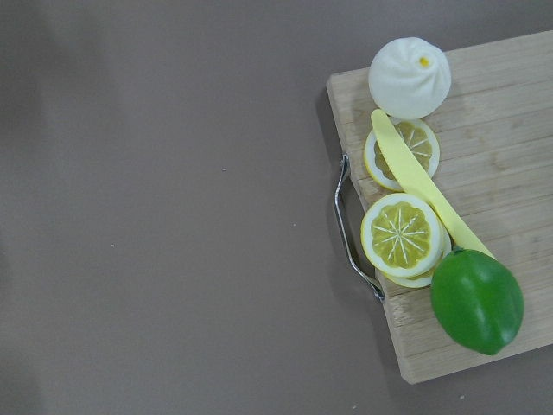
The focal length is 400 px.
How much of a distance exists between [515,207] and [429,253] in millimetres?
88

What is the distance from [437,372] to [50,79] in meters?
0.38

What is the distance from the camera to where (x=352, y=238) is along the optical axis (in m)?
0.32

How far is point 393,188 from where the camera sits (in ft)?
1.00

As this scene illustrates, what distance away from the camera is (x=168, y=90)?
324mm

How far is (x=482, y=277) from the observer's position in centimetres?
26.1

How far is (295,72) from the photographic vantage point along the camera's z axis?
331 mm

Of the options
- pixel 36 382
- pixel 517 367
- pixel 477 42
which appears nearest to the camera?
pixel 36 382

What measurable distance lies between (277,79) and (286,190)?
0.09m

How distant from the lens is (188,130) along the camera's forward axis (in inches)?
12.66

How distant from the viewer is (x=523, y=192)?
0.32m

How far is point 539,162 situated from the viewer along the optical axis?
321 mm

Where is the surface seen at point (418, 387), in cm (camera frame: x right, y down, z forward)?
(11.0, 13.8, 31.2)

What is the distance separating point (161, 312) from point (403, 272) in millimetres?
183

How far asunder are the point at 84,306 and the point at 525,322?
0.34 metres

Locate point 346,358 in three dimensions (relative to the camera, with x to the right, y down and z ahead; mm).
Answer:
(53, 115, 311)

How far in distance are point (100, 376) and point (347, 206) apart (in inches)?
9.01

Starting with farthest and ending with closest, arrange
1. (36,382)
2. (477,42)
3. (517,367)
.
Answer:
(477,42) → (517,367) → (36,382)

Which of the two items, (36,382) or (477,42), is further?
(477,42)

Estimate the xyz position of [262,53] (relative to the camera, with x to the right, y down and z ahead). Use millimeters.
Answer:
(-12, -129, 331)

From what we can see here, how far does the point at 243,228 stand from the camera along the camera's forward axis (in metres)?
0.32

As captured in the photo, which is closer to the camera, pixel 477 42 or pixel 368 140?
pixel 368 140

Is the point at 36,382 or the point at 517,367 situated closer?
the point at 36,382
